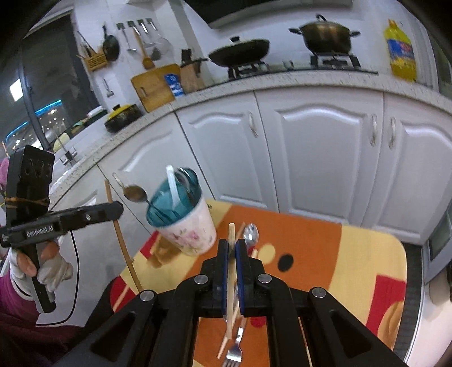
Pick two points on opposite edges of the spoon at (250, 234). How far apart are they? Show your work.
Physical size ~ 4.4 cm
Endpoints: (247, 224), (254, 246)
Apparent size = sqrt((254 - 247)**2 + (246 - 224)**2) = 23 px
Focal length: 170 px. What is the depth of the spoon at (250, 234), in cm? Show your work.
Distance from the camera = focal length * physical size / apparent size = 170 * 4.4 / 23 = 32.5 cm
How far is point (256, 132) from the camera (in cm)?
64.3
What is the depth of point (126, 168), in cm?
64.9
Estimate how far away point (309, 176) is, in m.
0.649
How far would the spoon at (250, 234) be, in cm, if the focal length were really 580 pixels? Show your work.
Distance from the camera = focal length * physical size / apparent size = 580 * 4.4 / 23 = 111.0 cm
